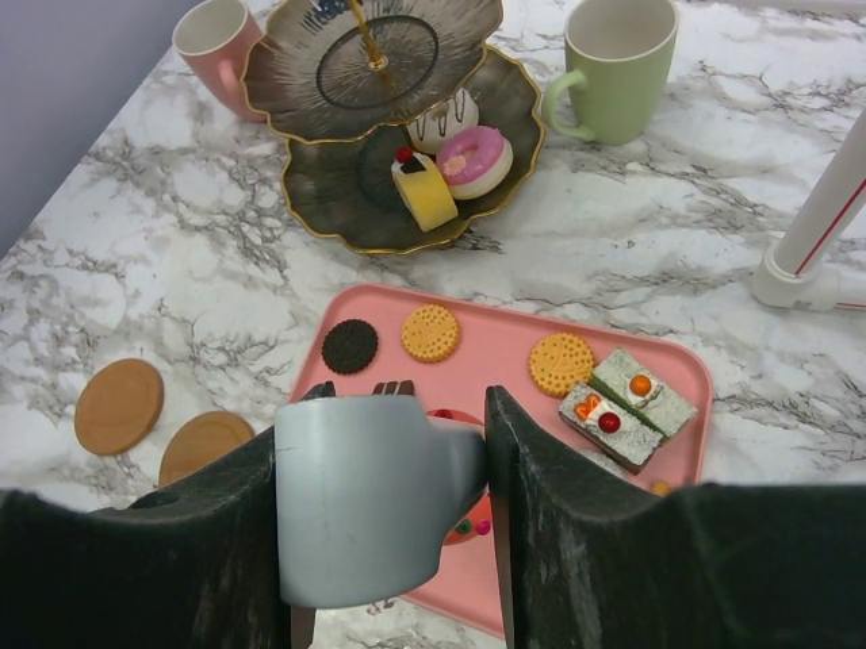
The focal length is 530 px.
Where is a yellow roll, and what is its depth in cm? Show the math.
Position in the image: (424, 189)
Endpoints: (402, 147), (440, 225)
Apparent size = sqrt((440 - 402)**2 + (225 - 147)**2) = 87 px
Real size ~ 7.1 cm
Distance from the camera = focal length * real size / apparent size = 530 * 7.1 / 87 = 43.3 cm
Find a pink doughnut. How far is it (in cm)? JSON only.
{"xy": [474, 156], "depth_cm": 44.3}
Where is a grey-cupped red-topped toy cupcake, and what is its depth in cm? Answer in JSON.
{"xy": [366, 500], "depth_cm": 8.4}
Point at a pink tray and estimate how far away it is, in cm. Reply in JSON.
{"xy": [501, 338], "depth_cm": 42.0}
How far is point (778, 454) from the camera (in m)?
0.345
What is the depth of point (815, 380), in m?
0.358
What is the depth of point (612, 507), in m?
0.068
